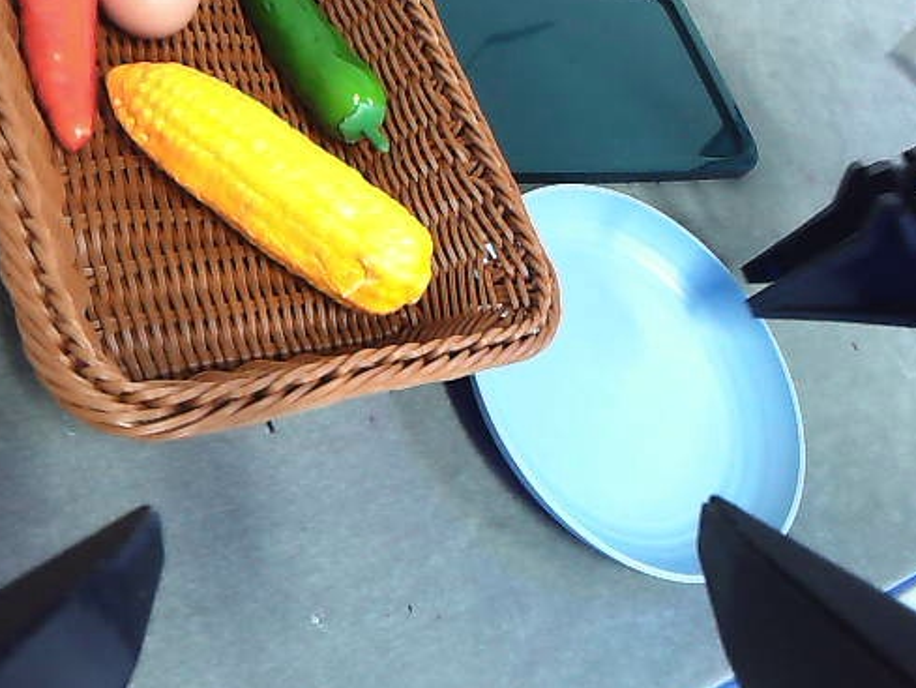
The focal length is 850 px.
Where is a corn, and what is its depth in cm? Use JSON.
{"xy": [272, 186], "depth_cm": 30.7}
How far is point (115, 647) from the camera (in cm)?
10.7
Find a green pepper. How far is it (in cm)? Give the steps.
Pixel: (298, 29)
Opposite edges: (260, 37), (317, 4)
Apparent size = sqrt((317 - 260)**2 + (37 - 4)**2) = 66 px
Real size ~ 2.9 cm
Distance from the camera = focal length * real size / apparent size = 850 * 2.9 / 66 = 37.3 cm
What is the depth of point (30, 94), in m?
0.304
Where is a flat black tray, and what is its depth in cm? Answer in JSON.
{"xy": [590, 66], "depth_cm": 54.2}
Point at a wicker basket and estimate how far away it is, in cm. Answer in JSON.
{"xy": [102, 373], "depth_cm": 23.5}
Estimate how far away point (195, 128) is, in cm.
30.5
